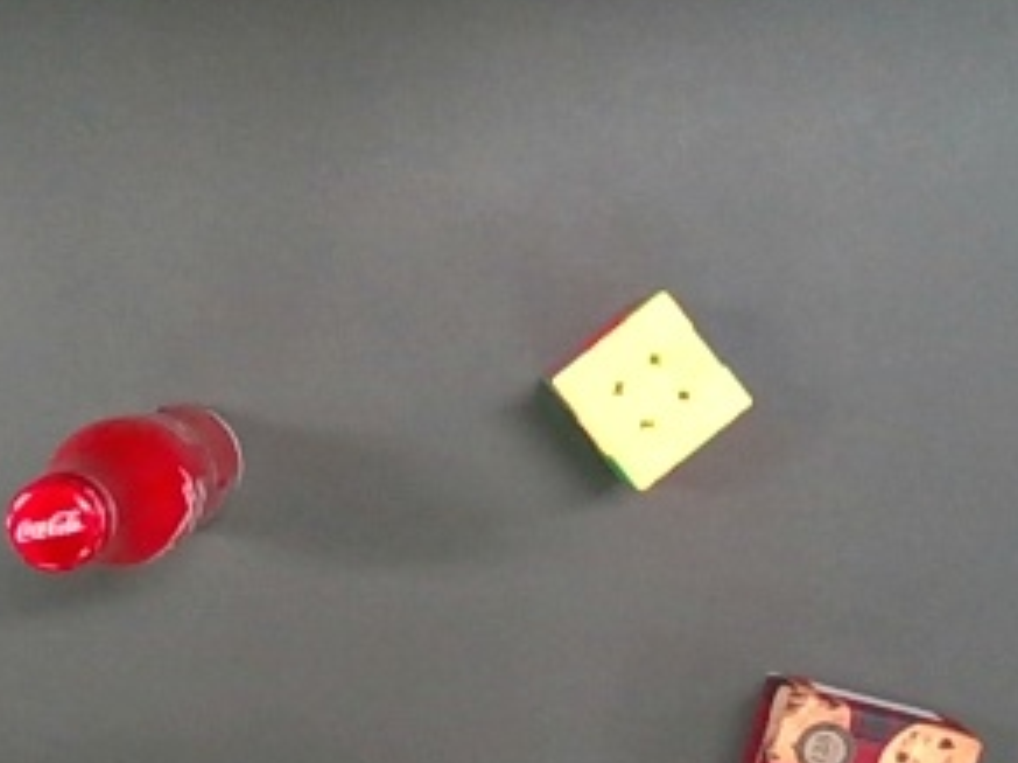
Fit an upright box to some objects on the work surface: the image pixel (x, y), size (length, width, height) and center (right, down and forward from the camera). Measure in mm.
red Coca-Cola bottle: [124, 491]; [48, 47, 178]; [-127, 33, 482] mm

